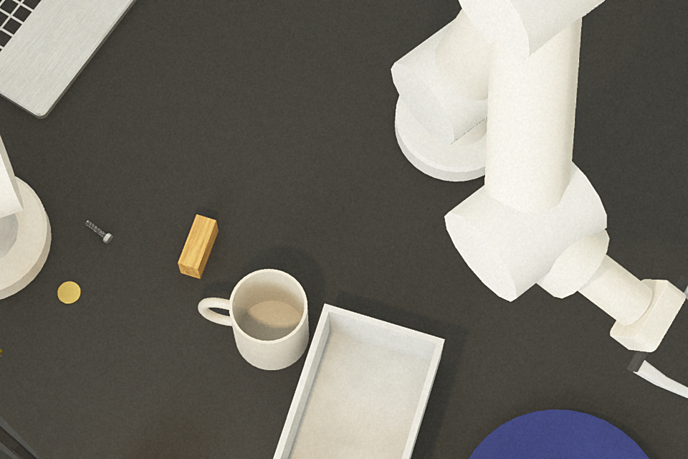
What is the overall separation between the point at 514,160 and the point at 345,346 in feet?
1.214

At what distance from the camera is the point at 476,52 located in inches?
59.32

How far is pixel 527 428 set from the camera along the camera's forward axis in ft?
5.495

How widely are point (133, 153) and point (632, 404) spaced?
613 mm

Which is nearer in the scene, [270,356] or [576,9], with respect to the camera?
[576,9]

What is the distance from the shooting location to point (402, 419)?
169.2 centimetres

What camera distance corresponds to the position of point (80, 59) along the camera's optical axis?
1.827 meters

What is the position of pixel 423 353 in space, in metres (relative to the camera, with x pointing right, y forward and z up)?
(0.084, 1.696, -0.131)

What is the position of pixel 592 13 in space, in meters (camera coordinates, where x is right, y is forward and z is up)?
(0.288, 1.863, 0.251)

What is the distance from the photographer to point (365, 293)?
1.743 m

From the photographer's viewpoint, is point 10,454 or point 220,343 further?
point 220,343

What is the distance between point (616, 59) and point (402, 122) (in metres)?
0.268

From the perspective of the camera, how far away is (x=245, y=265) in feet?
5.755

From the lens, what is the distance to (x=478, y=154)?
176.2 centimetres

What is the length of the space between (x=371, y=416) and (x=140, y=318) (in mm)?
272

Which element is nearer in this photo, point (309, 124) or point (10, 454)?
point (10, 454)

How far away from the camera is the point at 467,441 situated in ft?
5.534
